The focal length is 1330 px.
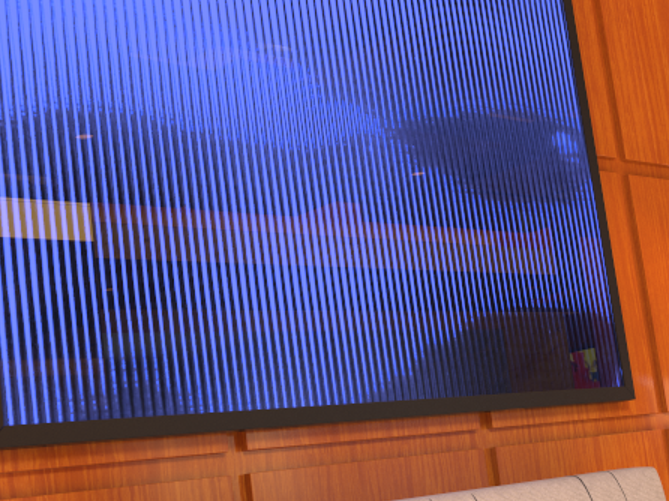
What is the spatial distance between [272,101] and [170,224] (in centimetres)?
45

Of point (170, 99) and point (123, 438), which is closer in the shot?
point (123, 438)

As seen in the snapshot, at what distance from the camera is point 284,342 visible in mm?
2977

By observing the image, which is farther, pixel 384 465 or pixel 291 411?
pixel 384 465

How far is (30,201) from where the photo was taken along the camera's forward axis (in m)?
2.64

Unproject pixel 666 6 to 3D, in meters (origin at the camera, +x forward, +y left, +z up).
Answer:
(4.49, -1.14, 0.84)

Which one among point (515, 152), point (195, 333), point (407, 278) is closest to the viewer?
point (195, 333)

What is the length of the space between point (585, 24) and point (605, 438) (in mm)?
1310

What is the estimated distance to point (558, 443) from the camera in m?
3.60

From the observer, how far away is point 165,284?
9.20ft

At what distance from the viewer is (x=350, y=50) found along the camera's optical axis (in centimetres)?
333

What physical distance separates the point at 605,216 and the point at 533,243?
358 mm

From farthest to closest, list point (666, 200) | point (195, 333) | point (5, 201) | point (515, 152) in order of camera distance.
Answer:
1. point (666, 200)
2. point (515, 152)
3. point (195, 333)
4. point (5, 201)

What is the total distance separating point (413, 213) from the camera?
11.0ft

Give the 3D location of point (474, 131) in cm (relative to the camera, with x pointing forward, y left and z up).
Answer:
(358, -38, 32)

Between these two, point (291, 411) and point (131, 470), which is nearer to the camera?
point (131, 470)

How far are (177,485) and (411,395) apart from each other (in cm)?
68

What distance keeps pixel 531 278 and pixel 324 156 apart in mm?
756

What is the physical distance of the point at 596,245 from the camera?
3.83 metres

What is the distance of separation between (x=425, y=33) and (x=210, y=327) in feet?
3.68

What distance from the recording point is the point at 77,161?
108 inches

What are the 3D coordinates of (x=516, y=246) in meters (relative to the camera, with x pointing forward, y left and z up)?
(3.58, -0.50, 0.01)

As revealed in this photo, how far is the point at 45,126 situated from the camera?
270cm
